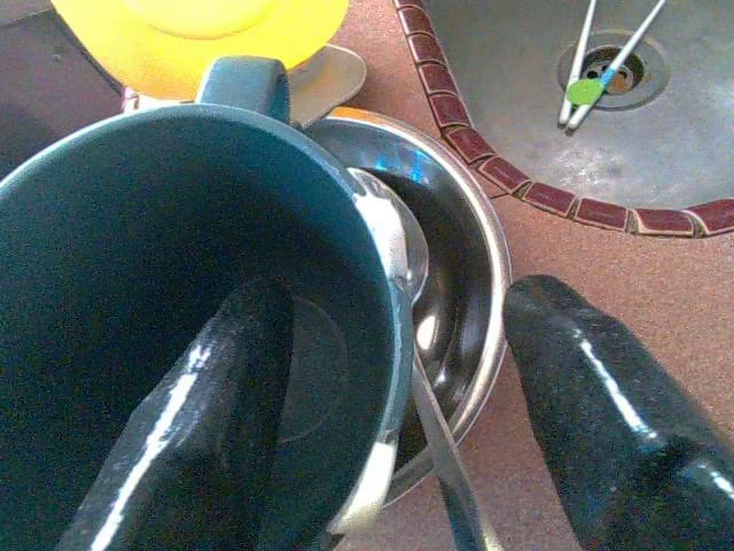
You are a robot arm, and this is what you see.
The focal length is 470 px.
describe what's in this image Two black gripper fingers straddle the rim of a dark teal mug, with a metal bowl, a spoon and a yellow dish nearby, next to a sink with a pair of chopsticks in it.
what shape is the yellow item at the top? It looks round, like a plate or shallow dish.
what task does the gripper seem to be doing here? picking up or placing a mug
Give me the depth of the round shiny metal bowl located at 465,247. Approximately 153 mm
